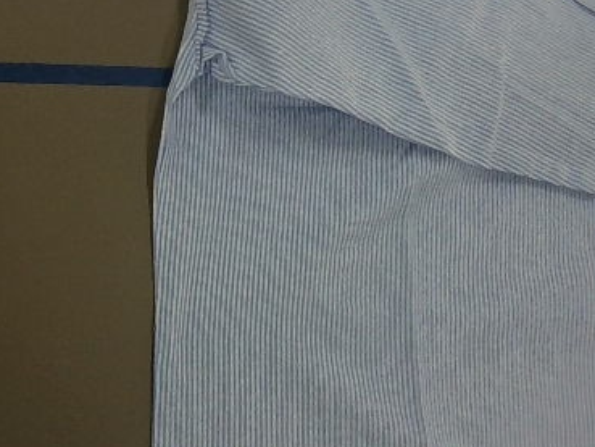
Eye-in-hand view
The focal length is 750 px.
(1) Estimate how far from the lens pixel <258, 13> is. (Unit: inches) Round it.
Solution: Approximately 14 inches.
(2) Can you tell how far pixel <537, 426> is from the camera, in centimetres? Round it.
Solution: The camera is 40 centimetres from pixel <537, 426>.
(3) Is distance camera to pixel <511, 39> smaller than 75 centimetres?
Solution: Yes.
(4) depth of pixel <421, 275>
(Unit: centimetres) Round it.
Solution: About 39 centimetres.
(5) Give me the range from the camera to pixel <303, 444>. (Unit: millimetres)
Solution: That's 364 millimetres.
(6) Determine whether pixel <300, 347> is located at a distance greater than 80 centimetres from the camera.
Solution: No.
